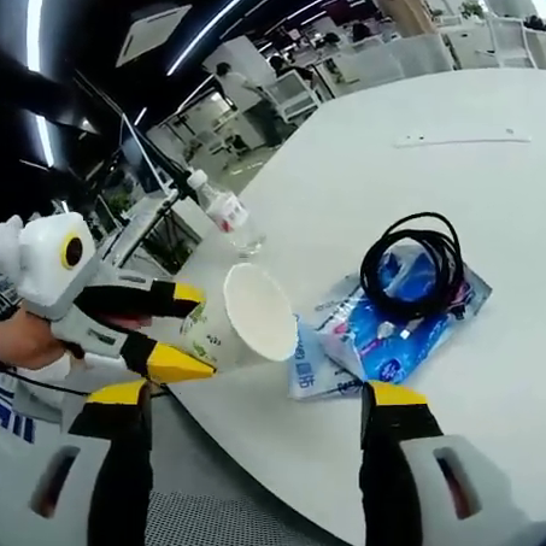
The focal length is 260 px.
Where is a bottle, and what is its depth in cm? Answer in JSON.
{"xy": [219, 203], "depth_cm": 40.0}
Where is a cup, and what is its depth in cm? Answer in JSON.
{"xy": [244, 327], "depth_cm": 15.3}
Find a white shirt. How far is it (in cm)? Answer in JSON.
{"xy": [233, 82], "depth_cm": 302.2}
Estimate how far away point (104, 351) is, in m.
0.15
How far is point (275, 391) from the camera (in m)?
0.26
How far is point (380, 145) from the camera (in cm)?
44.0
